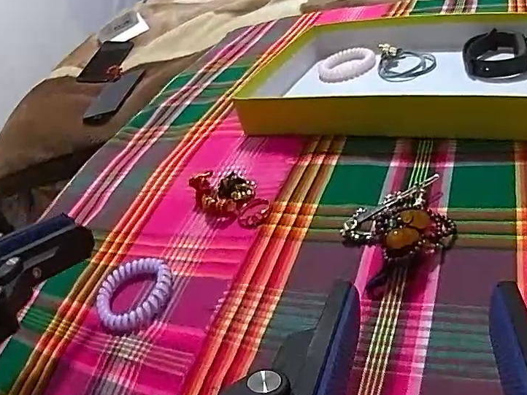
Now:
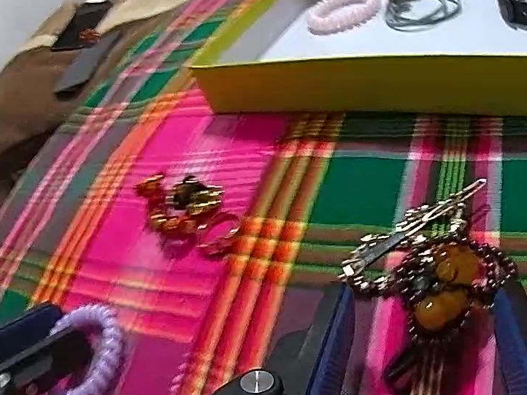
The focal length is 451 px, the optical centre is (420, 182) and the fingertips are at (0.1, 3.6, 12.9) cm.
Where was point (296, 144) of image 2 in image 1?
[311, 156]
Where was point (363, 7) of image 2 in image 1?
[362, 62]
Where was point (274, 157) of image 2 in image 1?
[294, 165]
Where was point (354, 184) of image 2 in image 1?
[352, 181]
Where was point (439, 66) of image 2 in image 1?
[415, 103]
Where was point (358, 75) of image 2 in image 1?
[357, 109]
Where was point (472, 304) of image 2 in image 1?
[423, 240]
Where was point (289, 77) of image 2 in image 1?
[306, 109]
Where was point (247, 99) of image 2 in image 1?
[274, 125]
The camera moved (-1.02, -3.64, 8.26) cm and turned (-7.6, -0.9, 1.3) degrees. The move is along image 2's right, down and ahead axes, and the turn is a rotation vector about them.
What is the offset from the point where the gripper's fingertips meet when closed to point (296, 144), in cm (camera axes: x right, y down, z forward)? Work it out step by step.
Same point in image 1: (311, 156)
Lens distortion: small
Without the rotation = (311, 156) rotated by (7.6, 0.9, -1.3) degrees = (316, 98)
Shift in y = 98 − 144 = -46 px
Pixels from centre = 98 − 182 = -84 px
Depth = (focal length × move down − pixels from centre × move ahead) ÷ shift = (451 × (-3.64) − (-84) × 8.26) ÷ (-46) = (-1641.64 − (-693.84)) ÷ (-46) = -947.8 ÷ (-46) = 20.6 cm
Right of the camera ≈ -5.8 cm
Down from the camera ≈ -1.8 cm
Offset = (right, down, depth) − fingertips = (-5.8, -1.8, 20.6) − (0.1, 3.6, 12.9) = (-5.9, -5.4, 7.7) cm
Between the fingers? no
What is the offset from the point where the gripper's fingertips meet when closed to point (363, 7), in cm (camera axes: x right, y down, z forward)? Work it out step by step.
Same point in image 1: (362, 62)
Lens distortion: too large to triangulate
Depth by eye ≈ 28.5 cm
Right of the camera ≈ -3.8 cm
Down from the camera ≈ -11.8 cm
Offset = (right, down, depth) − fingertips = (-3.8, -11.8, 28.5) − (0.1, 3.6, 12.9) = (-3.9, -15.4, 15.6) cm
Between the fingers? no
